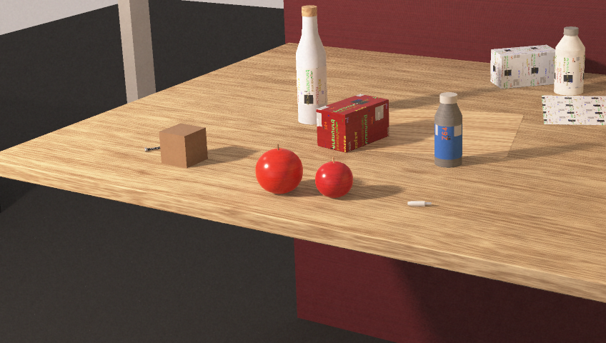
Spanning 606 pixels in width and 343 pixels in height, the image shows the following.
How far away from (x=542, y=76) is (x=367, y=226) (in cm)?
88.9

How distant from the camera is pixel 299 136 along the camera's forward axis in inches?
84.85

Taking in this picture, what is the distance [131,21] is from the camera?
465.1 cm

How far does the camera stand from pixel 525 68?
95.21 inches

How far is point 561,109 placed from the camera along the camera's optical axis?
7.404ft

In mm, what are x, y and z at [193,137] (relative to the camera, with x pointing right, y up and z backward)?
(-197, 61, -1999)

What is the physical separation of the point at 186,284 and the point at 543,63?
58.28 inches

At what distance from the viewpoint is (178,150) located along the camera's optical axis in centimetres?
199.7

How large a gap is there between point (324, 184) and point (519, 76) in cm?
79.2

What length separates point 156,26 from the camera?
7.235 m

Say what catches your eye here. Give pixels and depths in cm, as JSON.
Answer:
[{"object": "block", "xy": [183, 145], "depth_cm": 198.6}, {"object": "bottle", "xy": [569, 63], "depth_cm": 233.4}]

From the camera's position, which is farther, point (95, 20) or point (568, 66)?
point (95, 20)

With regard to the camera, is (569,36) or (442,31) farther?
(442,31)

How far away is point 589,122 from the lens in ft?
7.108

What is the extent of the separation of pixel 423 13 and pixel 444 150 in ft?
2.761

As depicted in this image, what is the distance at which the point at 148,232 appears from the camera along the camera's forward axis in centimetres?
387.1

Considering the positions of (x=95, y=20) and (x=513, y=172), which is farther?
(x=95, y=20)

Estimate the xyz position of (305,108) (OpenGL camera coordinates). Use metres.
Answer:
(0.005, 0.124, -2.218)
